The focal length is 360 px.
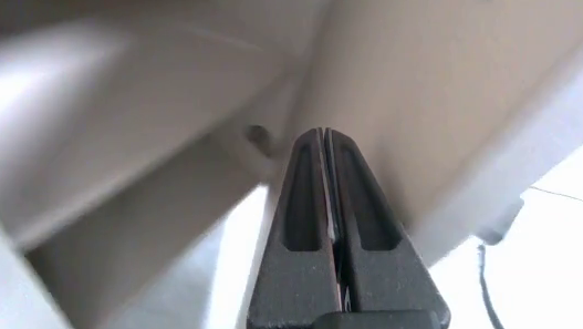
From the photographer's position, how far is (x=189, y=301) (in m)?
0.65

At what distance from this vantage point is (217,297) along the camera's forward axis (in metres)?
0.67

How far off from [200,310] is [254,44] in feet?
1.55

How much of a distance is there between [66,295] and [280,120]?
1.179 feet

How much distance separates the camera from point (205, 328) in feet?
2.09

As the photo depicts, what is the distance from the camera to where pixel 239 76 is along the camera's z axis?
16.45 inches

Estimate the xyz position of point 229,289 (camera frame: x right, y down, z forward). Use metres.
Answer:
(-0.119, 0.240, 0.692)

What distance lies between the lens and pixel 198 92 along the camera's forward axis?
15.03 inches

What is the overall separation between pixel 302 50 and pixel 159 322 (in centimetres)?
50.5

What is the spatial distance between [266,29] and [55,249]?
1.325ft

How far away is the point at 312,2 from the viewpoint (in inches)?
15.65

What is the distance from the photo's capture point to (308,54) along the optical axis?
0.44m

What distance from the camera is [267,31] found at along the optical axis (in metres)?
0.45

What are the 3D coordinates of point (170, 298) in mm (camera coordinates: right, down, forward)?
(-215, 238, 640)

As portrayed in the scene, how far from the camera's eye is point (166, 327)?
614 millimetres

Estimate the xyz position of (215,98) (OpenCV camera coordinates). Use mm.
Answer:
(-82, -71, 387)

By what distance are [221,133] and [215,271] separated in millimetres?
273
